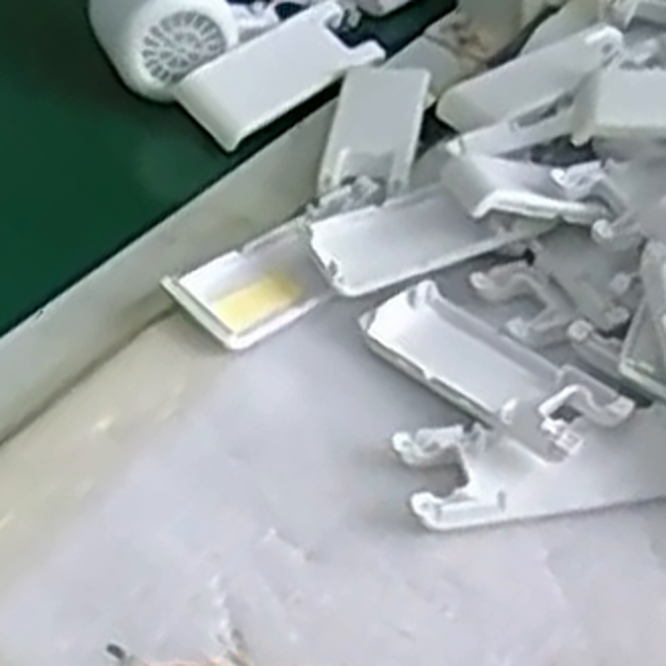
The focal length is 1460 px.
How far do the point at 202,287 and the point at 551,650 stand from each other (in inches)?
7.87

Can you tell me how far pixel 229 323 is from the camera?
1.834 ft

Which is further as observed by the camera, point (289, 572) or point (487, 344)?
point (487, 344)

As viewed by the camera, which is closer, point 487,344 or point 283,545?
point 283,545

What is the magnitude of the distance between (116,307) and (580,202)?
187mm

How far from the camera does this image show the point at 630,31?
69.3 centimetres

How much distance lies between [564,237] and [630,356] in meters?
0.076

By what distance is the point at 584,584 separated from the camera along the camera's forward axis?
0.485 metres

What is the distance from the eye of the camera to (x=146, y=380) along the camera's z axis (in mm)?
541

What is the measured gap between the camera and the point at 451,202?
0.584 metres

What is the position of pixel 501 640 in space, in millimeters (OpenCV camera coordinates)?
(55, 100, 470)

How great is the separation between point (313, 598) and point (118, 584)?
0.206ft

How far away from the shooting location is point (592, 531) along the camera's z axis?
0.497 meters

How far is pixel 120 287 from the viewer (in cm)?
58.8

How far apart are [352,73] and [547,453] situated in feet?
0.815

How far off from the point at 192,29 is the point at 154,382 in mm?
197

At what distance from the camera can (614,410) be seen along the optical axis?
20.27 inches

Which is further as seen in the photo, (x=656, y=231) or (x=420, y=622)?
(x=656, y=231)

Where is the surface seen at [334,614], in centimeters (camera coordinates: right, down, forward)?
(0.0, 9.2, 47.7)

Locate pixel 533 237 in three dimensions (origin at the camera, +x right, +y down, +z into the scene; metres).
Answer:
(0.081, -0.039, 0.585)

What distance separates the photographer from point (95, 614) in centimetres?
47.1
